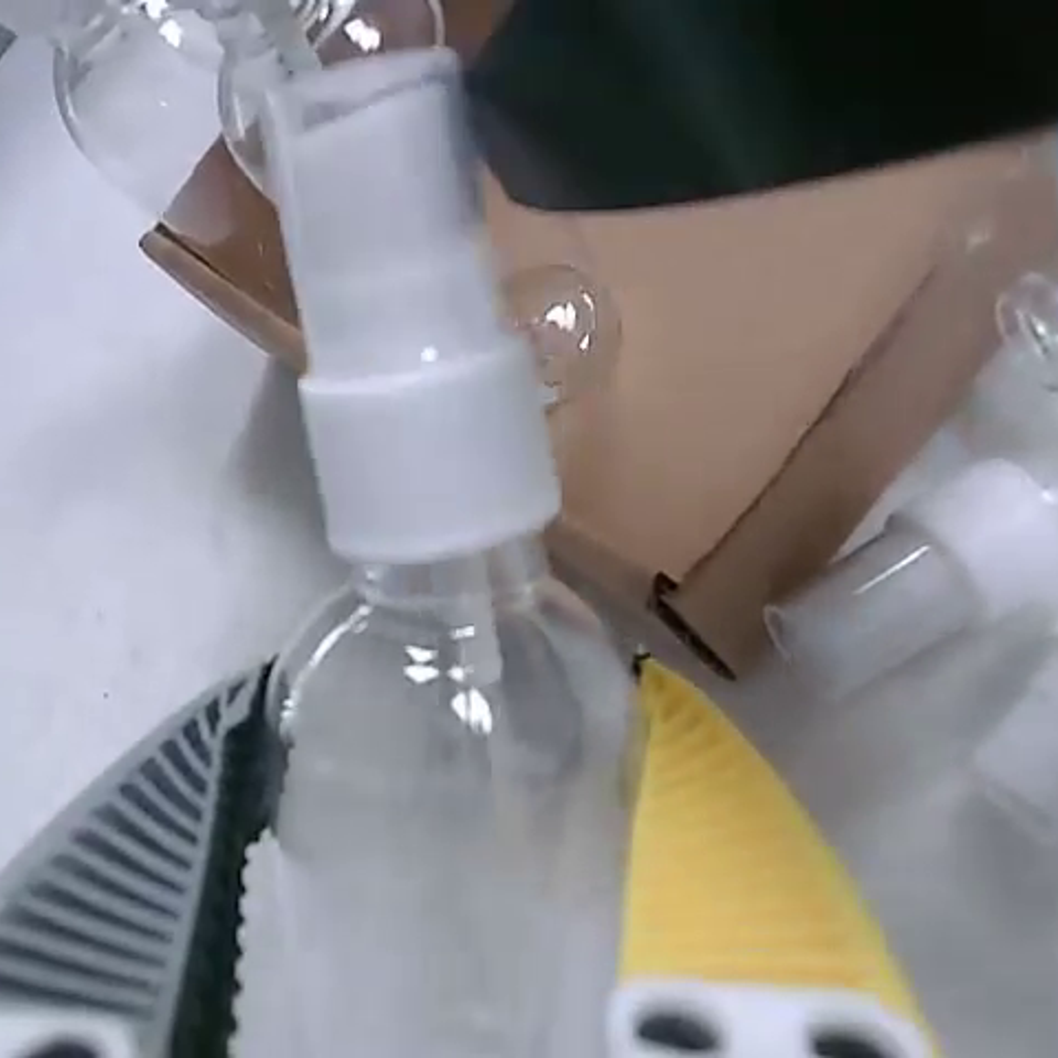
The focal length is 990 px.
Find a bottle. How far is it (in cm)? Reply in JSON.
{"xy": [981, 549], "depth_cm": 15.7}
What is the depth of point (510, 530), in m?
0.105
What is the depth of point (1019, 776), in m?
0.152
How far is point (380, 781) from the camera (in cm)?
10.9
